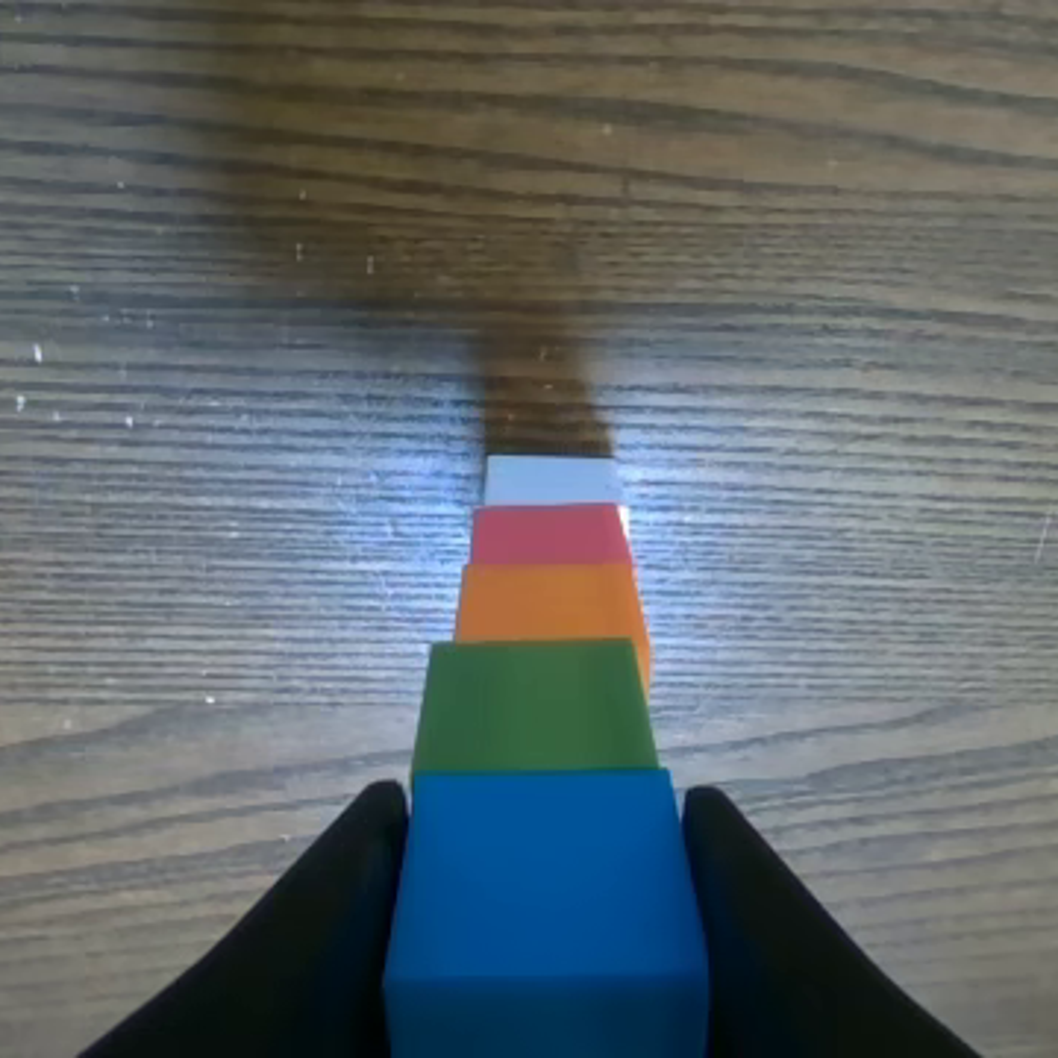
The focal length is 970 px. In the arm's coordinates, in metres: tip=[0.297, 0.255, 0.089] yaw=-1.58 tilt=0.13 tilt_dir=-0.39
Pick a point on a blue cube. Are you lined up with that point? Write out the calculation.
Blue cube: at (548, 918)
Going straight down, the gripper lands at: (554, 834)
Error right in the image ≈ -0.001 m
Error up in the image ≈ 0.008 m (measured parallel to the ground, though from here the point appears below the landing spot)
Image right, in the arm's axes = (cos(yaw), sin(yaw)) = (cos(-1.58), sin(-1.58)) = (-0.009, -1.000)
Image up, in the arm's axes = (-sin(yaw), cos(yaw)) = (1.000, -0.009)
Move = error right * image right + error up * image up = -0.001 * (-0.009, -1.000) + 0.008 * (1.000, -0.009) = (0.008, 0.001) m
New position = tip + move = (0.297, 0.255) + (0.008, 0.001) = (0.305, 0.256) m
Distance to move = sqrt(0.008^2 + 0.001^2) = 0.008 m
Lined up (within 0.02 m)? 0.008 < 0.02, so yes
